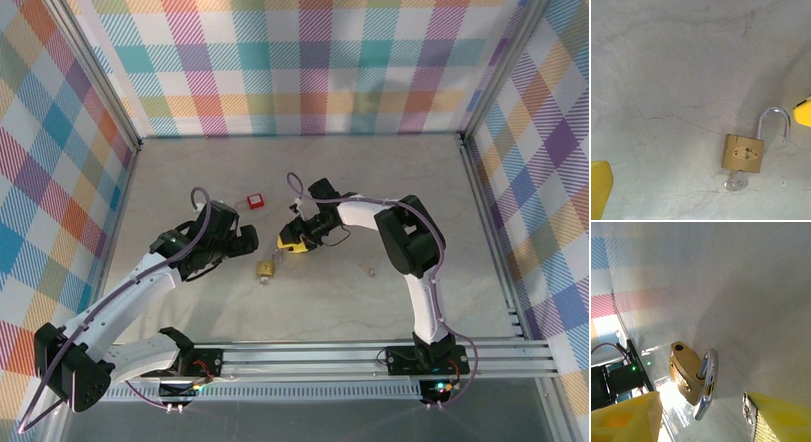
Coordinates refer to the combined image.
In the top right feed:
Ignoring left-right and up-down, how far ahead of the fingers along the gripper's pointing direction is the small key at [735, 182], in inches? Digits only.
4.3

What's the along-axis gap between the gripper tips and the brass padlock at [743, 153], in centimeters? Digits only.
11.6

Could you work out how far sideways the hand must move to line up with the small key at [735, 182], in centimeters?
2.5 right

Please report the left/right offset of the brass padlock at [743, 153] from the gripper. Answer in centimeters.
3.3 right

